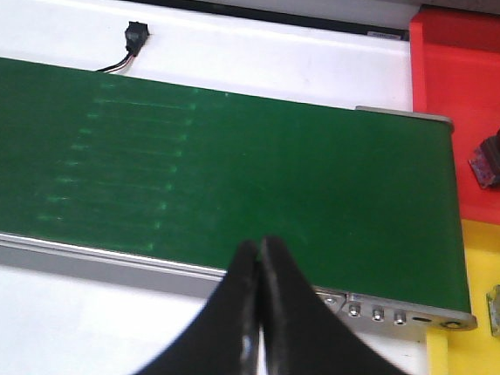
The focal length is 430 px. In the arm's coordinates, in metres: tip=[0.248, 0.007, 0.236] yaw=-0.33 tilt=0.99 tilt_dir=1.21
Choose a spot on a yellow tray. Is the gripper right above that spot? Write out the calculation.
Yellow tray: at (498, 250)
Going straight down, the gripper lands: below the image
Offset right in the image ~ 0.200 m
Offset up in the image ~ 0.101 m
Image right, in the arm's axes = (cos(yaw), sin(yaw)) = (cos(-0.33), sin(-0.33)) = (0.946, -0.324)
Image up, in the arm's axes = (-sin(yaw), cos(yaw)) = (0.324, 0.946)
Move = offset right * image right + offset up * image up = 0.200 * (0.946, -0.324) + 0.101 * (0.324, 0.946) = (0.222, 0.031) m
Target = tip + move = (0.248, 0.007) + (0.222, 0.031) = (0.470, 0.038) m
Distance to move = sqrt(0.222**2 + 0.031**2) = 0.224 m
Lined up (within 0.02 m)? 0.224 >= 0.02, so no
